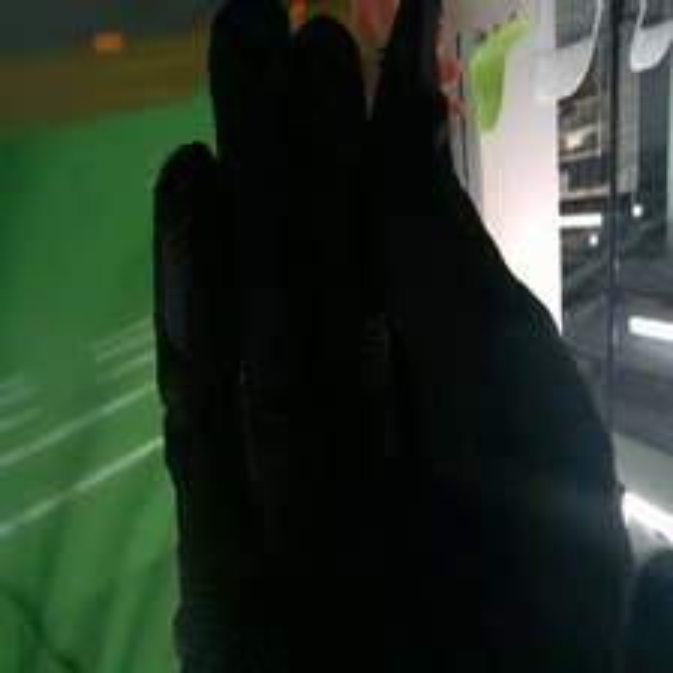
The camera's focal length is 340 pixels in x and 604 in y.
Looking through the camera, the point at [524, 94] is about 280 centimeters away.
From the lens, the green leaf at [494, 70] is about 275 centimeters away.
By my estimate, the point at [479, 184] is 289 centimeters from the camera.
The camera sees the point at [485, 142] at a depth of 293 centimeters.
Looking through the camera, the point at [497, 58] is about 274 centimeters away.
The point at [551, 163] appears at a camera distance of 289 centimeters.
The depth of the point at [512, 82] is 281 centimeters.
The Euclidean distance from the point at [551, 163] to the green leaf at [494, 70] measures 69 centimeters.
